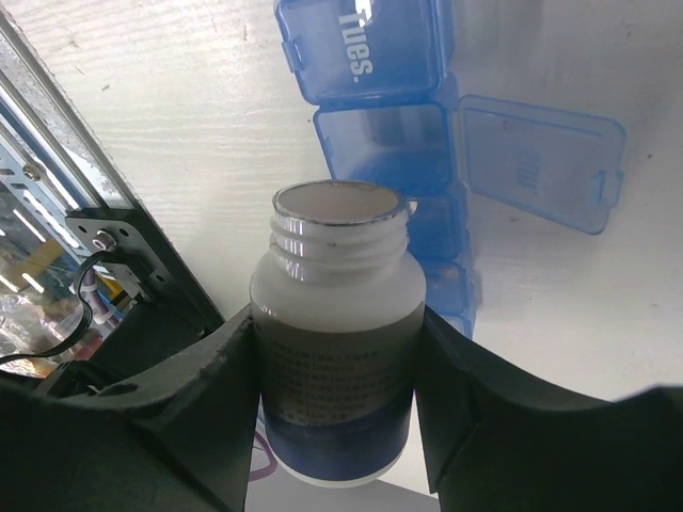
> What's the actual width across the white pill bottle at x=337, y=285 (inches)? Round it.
About 2 in, judging by the image.
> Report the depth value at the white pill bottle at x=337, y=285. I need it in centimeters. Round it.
Around 10 cm.
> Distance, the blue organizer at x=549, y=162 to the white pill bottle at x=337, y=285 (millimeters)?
Looks like 66 mm.
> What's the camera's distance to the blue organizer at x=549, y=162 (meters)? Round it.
I'd estimate 0.11 m.
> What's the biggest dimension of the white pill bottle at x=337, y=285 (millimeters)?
That's around 91 mm.
